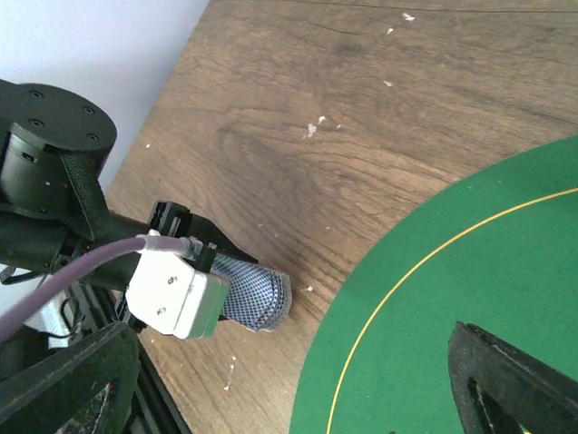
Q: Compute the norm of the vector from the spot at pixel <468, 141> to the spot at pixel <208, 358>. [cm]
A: 32.1 centimeters.
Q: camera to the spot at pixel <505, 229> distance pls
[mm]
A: 241 millimeters.
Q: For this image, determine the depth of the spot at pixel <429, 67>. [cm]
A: 31.0 centimeters.
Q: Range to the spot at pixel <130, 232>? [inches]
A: 10.2 inches.
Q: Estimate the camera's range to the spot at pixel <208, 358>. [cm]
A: 37.1 centimeters.
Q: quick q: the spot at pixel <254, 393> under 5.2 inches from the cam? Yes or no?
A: No.
